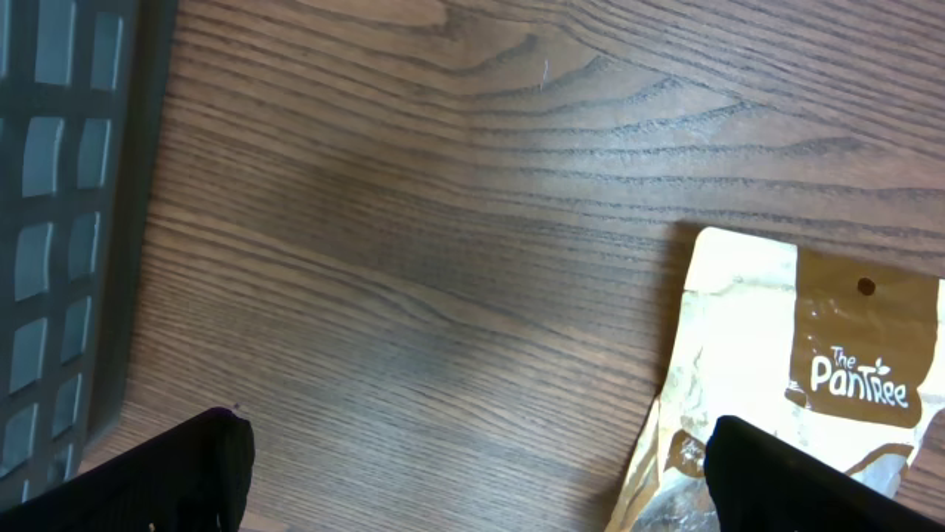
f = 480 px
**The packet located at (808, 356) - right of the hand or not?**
yes

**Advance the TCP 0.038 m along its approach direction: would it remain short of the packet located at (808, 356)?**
yes

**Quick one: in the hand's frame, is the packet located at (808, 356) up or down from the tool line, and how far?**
0.044 m down

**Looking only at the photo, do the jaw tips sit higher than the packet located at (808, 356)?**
no

